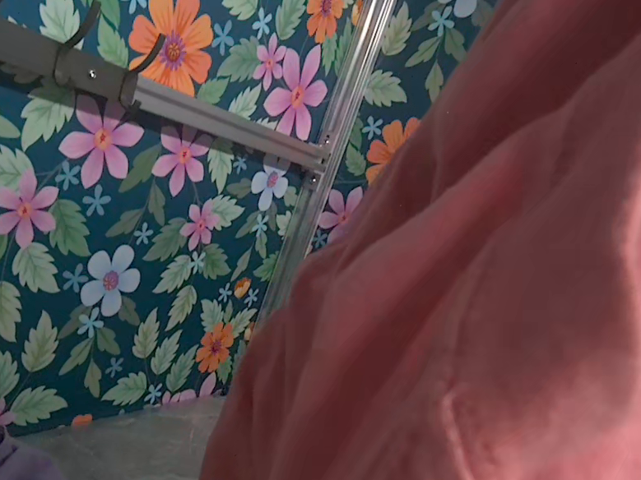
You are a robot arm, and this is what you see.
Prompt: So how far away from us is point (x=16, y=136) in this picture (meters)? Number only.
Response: 0.519

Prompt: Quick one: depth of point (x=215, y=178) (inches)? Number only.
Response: 30.1

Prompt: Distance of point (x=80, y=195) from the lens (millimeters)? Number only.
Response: 596

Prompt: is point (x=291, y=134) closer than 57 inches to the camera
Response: yes

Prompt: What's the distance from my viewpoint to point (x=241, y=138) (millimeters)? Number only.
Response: 733

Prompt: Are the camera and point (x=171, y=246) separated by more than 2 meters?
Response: no

